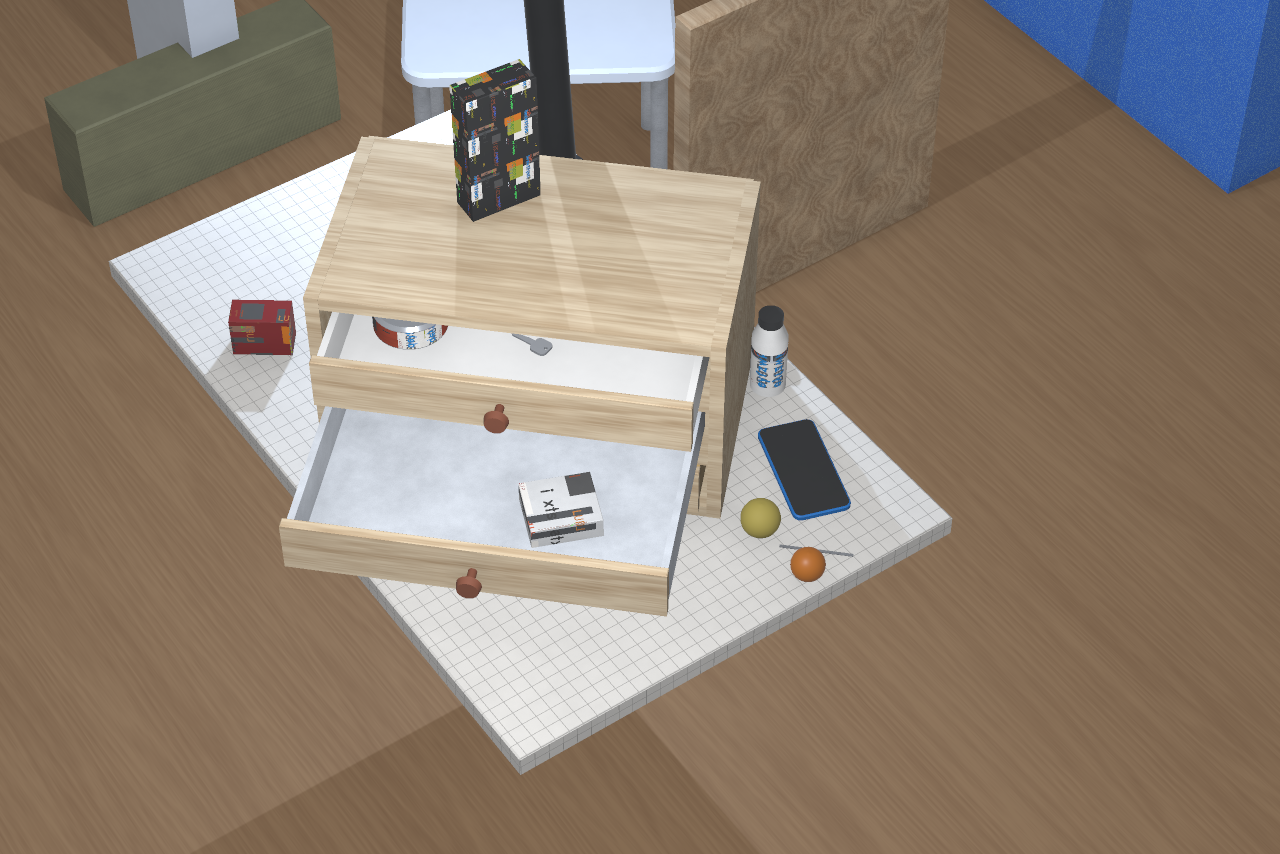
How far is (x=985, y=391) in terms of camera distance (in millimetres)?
4447

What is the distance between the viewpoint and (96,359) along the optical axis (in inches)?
177.04

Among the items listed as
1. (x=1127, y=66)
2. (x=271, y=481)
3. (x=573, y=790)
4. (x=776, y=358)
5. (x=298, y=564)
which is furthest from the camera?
(x=1127, y=66)

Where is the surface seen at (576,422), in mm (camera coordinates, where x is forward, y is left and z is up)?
(2917, 68, 5)

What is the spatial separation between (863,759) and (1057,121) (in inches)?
58.19

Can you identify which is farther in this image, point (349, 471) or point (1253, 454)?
point (1253, 454)

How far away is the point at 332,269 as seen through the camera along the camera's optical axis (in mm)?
2991

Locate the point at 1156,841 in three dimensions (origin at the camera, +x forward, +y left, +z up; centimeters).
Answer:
(384.6, -73.2, -58.7)

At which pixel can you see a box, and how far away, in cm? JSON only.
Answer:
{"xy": [495, 139], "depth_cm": 297.6}

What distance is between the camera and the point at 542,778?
3.92m

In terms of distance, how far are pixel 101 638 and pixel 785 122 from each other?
134.8cm

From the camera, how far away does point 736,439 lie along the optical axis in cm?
319.5

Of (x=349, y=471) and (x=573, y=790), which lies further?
(x=573, y=790)

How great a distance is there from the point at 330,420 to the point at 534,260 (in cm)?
28.8

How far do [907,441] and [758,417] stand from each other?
118.9cm

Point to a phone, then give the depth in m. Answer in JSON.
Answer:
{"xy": [804, 469], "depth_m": 3.151}

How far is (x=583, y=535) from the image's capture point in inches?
115.89

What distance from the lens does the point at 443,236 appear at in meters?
3.03

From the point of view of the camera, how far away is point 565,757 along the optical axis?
3946 millimetres
